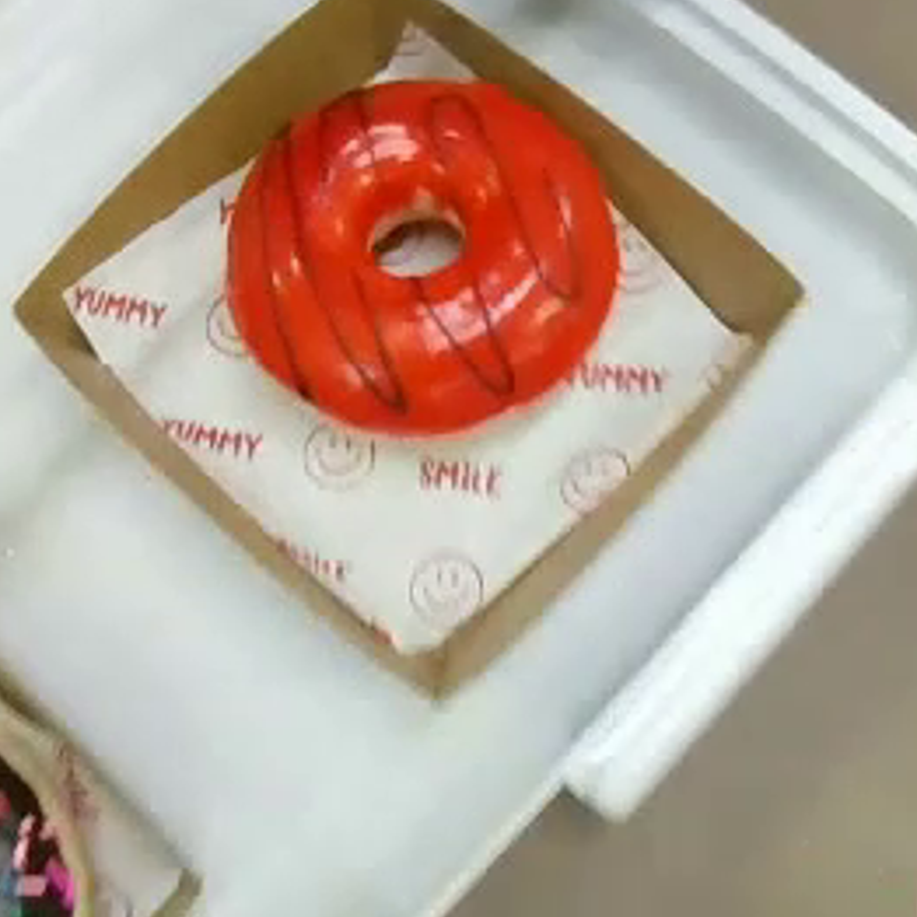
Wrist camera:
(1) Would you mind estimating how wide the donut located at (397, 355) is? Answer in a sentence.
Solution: The estimated width of the donut located at (397, 355) is 9.0 centimeters.
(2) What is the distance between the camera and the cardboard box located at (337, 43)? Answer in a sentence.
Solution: Seen from the camera, the cardboard box located at (337, 43) lies at a depth of 30.3 centimeters.
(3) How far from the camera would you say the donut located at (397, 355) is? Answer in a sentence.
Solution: The donut located at (397, 355) is at a depth of 27.5 centimeters.
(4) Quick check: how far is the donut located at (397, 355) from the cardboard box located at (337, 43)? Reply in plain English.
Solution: Straight-line distance, the donut located at (397, 355) to the cardboard box located at (337, 43): 9.3 centimeters.
